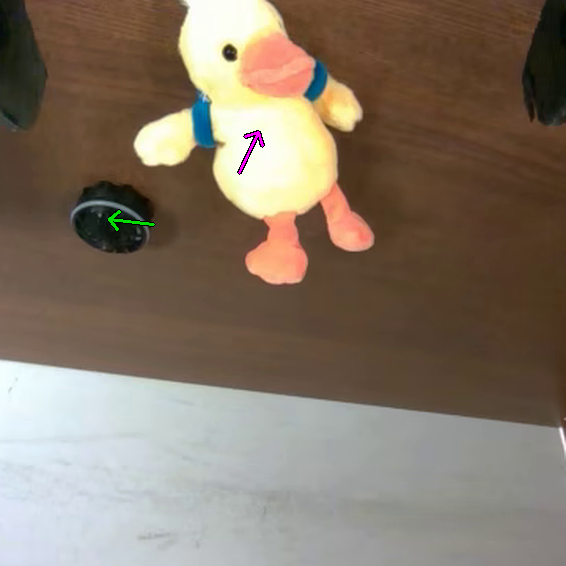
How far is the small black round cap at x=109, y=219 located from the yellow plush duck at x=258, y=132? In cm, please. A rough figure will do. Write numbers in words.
Sixteen centimetres
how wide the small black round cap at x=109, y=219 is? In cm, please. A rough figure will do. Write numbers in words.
Five centimetres
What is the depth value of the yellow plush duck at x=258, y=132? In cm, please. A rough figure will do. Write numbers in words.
Twenty-five centimetres
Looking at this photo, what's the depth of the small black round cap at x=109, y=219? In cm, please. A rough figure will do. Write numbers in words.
Thirty-five centimetres
